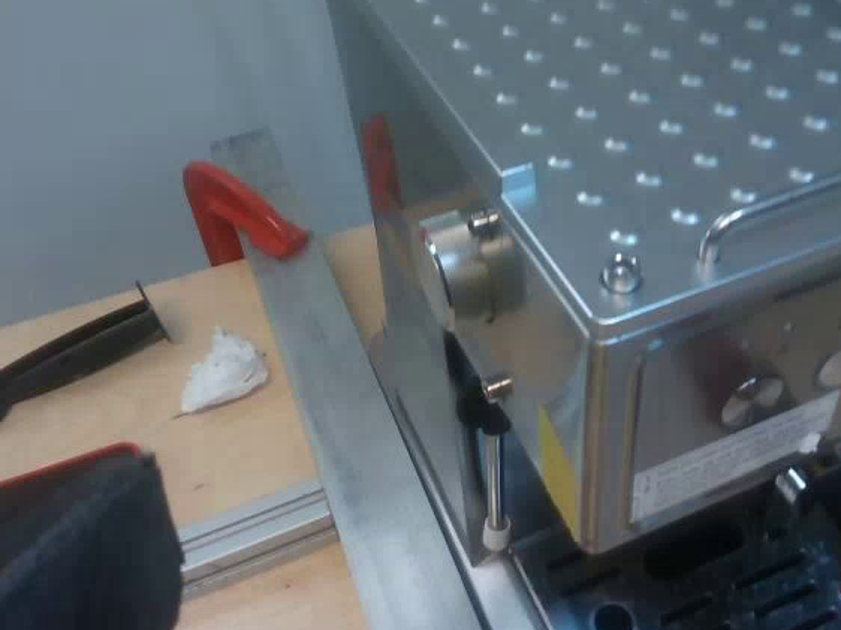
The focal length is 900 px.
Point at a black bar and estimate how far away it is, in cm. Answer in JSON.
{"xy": [75, 346], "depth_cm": 62.4}
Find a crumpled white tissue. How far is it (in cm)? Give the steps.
Pixel: (225, 368)
Edges: (208, 409), (249, 341)
Span in the image = √((249 − 208)² + (409 − 341)²) = 79 px
Actual span ≈ 5.3 cm
Distance from the camera = focal length × actual span / span in the image = 900 × 5.3 / 79 = 60.4 cm
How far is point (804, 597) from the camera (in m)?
0.439
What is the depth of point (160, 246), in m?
0.765
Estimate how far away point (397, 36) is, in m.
0.302
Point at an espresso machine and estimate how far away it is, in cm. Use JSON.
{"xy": [674, 99], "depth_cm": 26.3}
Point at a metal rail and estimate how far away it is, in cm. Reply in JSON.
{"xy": [322, 398], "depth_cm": 54.8}
